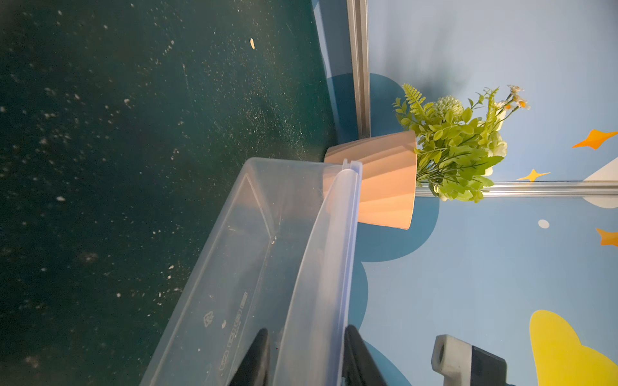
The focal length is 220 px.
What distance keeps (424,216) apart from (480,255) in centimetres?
17.2

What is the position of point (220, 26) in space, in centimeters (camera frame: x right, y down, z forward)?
(-6.4, -12.6, 16.1)

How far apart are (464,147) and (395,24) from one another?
0.723 ft

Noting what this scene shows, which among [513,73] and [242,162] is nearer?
[242,162]

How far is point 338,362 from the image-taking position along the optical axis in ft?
0.26

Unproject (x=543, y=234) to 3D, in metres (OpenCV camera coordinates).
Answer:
(0.658, 0.070, 0.595)

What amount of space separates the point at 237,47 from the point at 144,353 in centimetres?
21.4

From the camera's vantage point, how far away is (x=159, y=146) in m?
0.12

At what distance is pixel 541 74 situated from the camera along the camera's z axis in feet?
1.25

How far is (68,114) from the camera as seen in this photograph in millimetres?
87

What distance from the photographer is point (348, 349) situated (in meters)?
0.08

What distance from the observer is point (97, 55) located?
95mm

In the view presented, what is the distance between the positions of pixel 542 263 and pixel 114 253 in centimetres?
86.6

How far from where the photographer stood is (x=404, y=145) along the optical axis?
390 millimetres

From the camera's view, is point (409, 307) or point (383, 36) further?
point (409, 307)

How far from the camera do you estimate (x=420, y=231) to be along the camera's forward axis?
684 mm

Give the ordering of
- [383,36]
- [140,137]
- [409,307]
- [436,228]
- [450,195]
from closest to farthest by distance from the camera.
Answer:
[140,137] < [383,36] < [450,195] < [409,307] < [436,228]

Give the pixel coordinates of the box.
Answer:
(250, 267)
